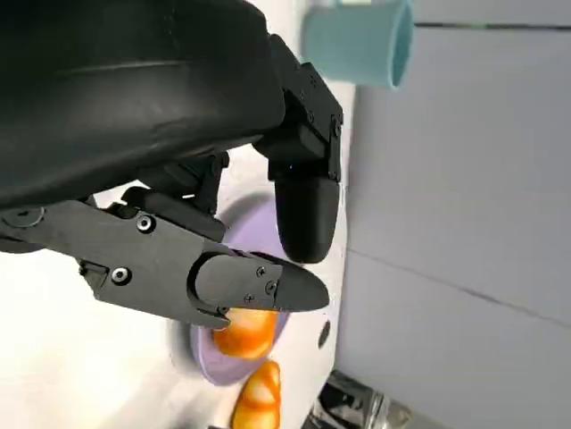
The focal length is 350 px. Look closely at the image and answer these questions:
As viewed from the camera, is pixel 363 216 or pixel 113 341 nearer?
pixel 113 341

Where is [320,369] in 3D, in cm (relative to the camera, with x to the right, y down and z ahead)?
(6.4, 32.4, 73.6)

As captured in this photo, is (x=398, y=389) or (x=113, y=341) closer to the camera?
(x=113, y=341)

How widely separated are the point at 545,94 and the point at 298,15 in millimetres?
295

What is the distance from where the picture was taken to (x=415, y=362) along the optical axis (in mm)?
674

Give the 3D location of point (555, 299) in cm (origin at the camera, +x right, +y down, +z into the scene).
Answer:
(36.9, 11.7, 48.4)

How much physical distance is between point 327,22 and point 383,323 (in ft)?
1.784

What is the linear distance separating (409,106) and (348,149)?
112mm

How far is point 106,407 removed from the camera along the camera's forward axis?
250 mm

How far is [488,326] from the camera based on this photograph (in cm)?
56.2

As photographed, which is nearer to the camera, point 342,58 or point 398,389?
point 342,58

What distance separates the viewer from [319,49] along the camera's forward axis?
344 mm

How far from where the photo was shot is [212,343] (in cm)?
33.4

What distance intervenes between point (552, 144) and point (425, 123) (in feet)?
0.496

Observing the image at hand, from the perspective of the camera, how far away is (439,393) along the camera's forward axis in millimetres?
670

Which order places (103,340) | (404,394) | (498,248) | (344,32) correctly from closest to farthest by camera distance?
(103,340) → (344,32) → (498,248) → (404,394)

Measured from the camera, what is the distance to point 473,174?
479mm

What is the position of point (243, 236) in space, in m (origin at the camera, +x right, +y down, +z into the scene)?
(-0.044, 0.019, 0.326)

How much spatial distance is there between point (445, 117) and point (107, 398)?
1.586 feet

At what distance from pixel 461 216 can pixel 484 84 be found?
0.183 metres

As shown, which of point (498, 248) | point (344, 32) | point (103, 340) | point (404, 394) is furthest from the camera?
point (404, 394)

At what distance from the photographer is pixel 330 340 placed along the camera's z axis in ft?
2.419

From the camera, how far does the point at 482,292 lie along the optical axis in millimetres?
543
